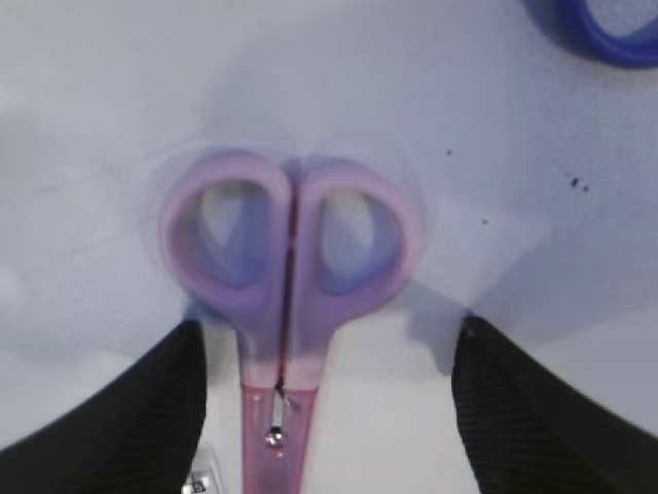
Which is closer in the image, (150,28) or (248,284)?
(150,28)

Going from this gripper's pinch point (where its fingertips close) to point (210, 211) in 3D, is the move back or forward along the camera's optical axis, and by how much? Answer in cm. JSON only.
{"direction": "back", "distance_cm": 1.8}

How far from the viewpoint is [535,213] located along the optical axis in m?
0.105

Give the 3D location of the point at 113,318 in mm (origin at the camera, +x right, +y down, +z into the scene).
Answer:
(-50, 21, 116)

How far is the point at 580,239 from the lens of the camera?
10.8 cm

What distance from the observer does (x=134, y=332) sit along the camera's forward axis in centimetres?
11.8

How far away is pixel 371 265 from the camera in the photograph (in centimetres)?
10.9

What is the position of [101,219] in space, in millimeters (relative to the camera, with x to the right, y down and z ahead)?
(-47, -2, 104)

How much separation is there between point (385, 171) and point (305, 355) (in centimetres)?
4.5

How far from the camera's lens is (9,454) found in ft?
0.228

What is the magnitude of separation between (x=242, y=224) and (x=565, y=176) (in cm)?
6.6

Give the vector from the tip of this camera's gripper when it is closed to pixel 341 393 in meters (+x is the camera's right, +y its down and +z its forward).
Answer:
(0.004, 0.016, 0.006)

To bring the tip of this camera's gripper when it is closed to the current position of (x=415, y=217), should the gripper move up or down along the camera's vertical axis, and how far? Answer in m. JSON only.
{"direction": "up", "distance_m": 0.028}

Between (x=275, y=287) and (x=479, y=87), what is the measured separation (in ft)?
0.185

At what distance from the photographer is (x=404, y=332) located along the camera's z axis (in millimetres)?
119

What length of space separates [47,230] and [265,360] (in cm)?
5.4

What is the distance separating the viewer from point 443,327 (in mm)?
119

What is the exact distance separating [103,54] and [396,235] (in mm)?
65

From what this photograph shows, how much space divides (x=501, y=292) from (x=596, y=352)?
0.031 metres

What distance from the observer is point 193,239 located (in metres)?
0.106

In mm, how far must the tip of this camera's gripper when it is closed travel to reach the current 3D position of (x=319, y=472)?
47

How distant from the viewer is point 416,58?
0.091 meters

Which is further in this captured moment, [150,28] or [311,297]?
[311,297]

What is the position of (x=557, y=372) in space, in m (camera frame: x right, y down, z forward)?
(0.056, 0.035, 0.125)
